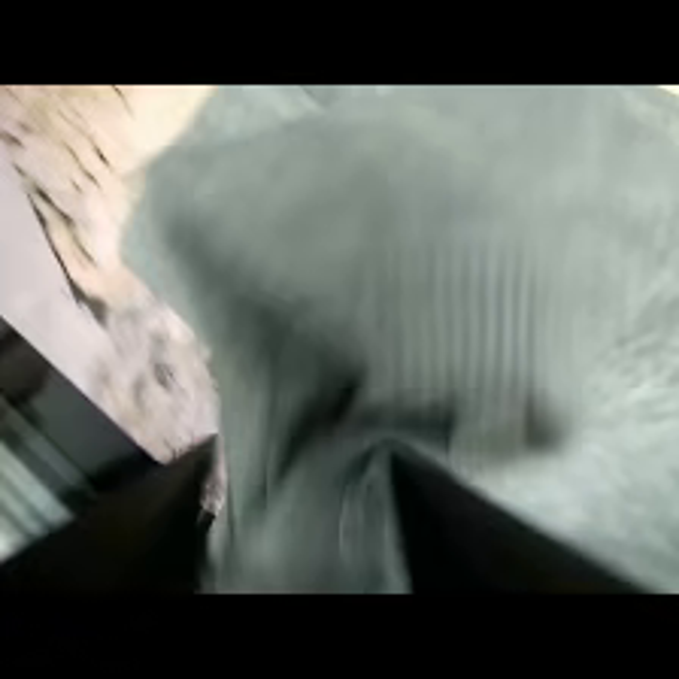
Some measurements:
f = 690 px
**What's the distance from my viewpoint to the spot at pixel 46,189 in meters? Answer in JSON.**
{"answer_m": 0.348}

